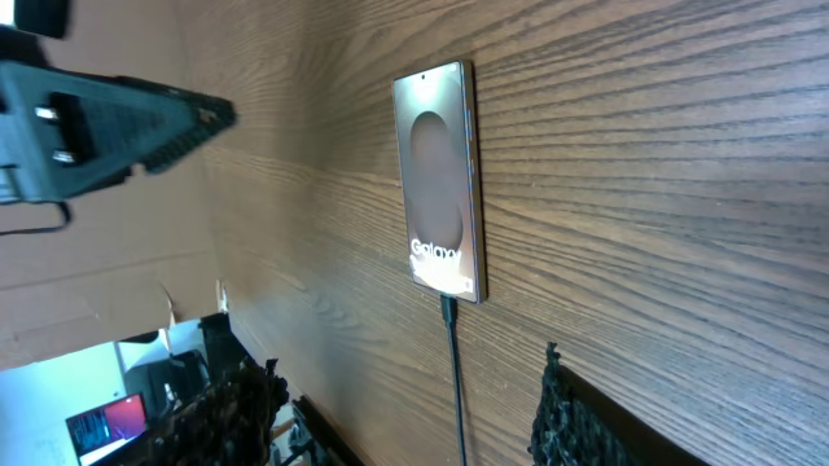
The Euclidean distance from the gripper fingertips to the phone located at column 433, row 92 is 9.0 in.
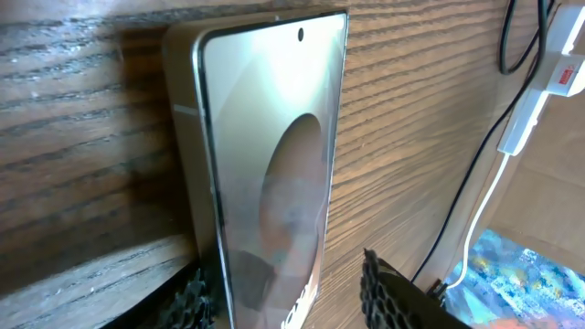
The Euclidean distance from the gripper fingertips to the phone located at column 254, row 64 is 2.5 in.
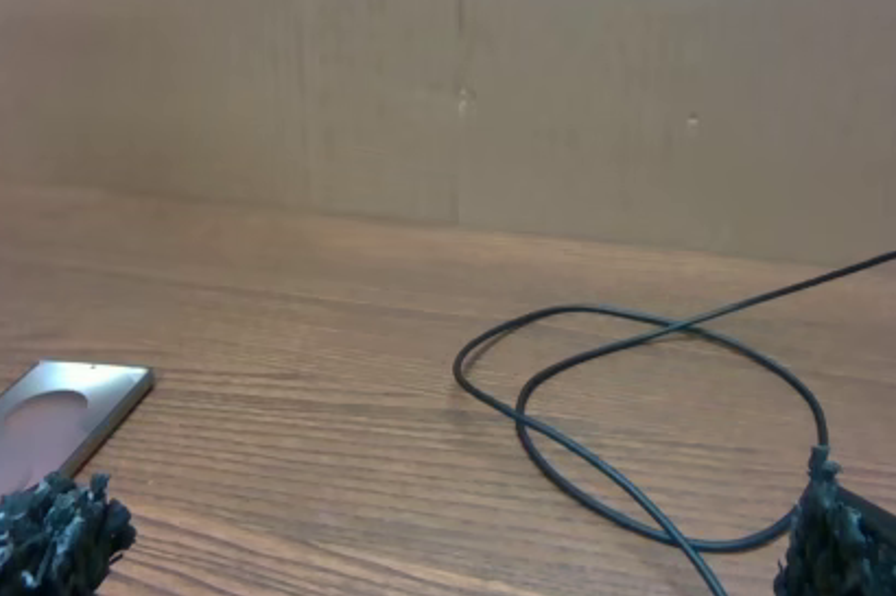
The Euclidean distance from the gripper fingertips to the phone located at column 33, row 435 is 14.3 in.
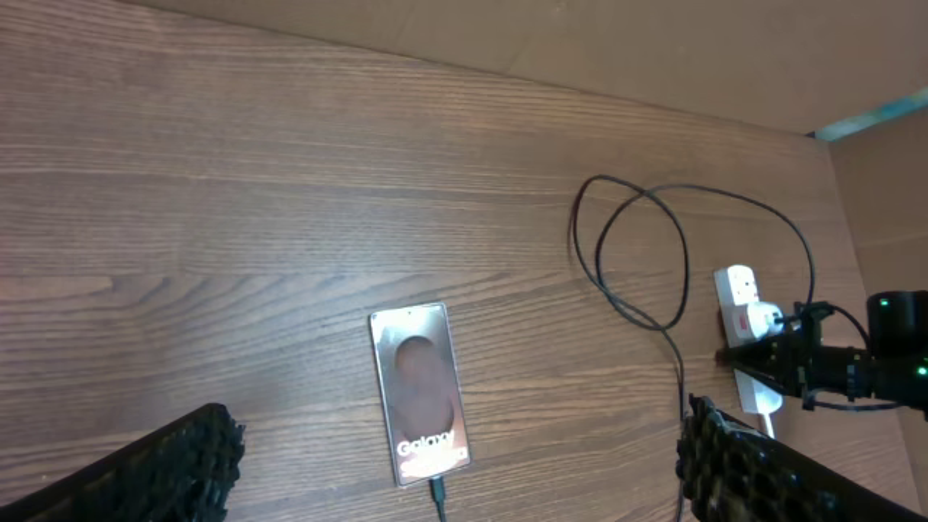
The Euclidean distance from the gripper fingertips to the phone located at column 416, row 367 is 14.7 in.
